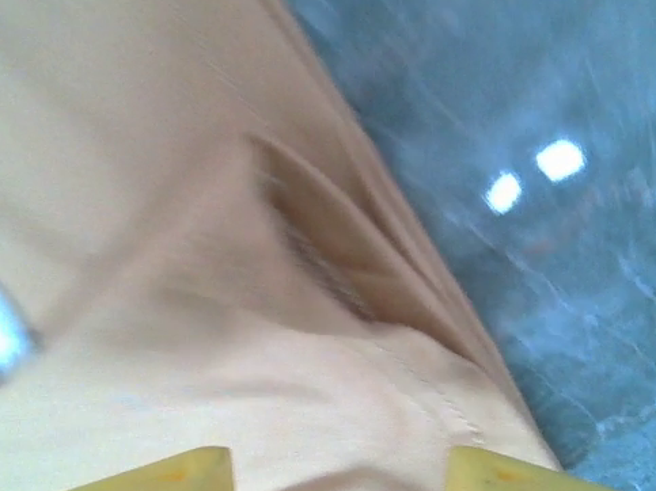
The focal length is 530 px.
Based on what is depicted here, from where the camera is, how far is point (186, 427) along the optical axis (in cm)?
12.5

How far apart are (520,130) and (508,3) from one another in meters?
0.02

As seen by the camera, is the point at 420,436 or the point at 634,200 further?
the point at 420,436

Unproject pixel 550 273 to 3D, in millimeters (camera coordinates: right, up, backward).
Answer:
(45, -6, -107)

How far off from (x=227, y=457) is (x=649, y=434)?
10.3 centimetres

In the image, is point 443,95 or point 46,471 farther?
point 46,471

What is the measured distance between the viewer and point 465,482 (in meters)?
0.08

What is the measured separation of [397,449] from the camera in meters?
0.13

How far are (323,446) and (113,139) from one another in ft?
0.28

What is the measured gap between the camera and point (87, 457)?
13.0 cm

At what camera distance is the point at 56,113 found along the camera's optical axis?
0.310 feet

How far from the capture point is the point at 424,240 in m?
0.10

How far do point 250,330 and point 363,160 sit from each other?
0.04 m

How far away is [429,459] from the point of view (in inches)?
5.03

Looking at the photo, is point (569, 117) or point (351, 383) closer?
point (569, 117)

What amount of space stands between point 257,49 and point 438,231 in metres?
0.05

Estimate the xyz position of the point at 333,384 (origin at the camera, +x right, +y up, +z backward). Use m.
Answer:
(0.001, -0.031, -0.117)

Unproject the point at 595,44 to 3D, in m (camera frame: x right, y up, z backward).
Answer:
(0.045, 0.034, -0.089)

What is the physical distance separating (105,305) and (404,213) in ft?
0.21

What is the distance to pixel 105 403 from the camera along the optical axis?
122mm

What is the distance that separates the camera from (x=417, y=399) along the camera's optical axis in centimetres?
11.8
